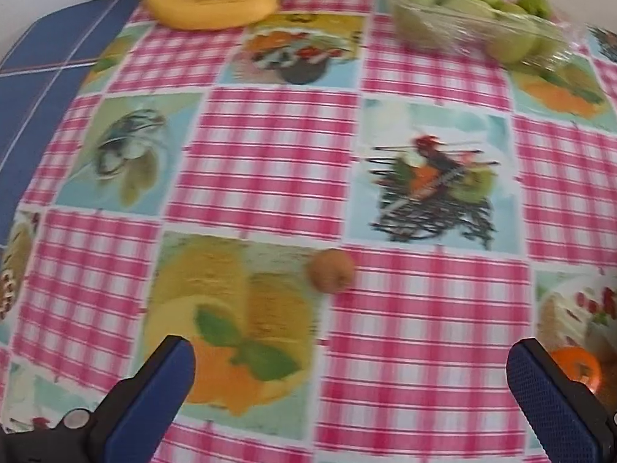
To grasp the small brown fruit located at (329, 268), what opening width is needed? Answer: 26 millimetres
